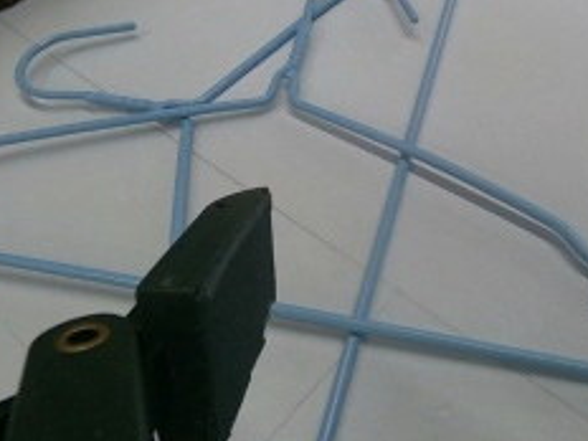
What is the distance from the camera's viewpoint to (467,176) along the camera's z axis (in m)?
0.20

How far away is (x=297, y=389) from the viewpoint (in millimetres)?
173

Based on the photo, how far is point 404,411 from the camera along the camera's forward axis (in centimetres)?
16.2

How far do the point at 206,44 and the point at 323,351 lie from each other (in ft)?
0.59

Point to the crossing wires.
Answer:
[404, 163]

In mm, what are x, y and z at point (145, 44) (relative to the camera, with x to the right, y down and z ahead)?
(-75, -91, 297)

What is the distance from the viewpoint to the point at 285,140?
0.24 metres

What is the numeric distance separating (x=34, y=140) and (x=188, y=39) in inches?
3.47

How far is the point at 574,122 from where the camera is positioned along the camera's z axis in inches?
8.27

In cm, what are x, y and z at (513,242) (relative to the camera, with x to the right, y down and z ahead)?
(7.7, 0.8, 18.5)

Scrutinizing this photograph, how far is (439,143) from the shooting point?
21.9cm

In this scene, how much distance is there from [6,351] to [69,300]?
0.02m

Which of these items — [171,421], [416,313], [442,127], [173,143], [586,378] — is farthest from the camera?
[173,143]

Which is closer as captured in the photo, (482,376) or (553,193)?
(482,376)

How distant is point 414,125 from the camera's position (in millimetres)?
226

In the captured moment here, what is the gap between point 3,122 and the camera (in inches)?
11.00

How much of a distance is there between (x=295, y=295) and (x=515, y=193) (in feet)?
0.29

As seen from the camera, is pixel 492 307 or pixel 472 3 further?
pixel 472 3
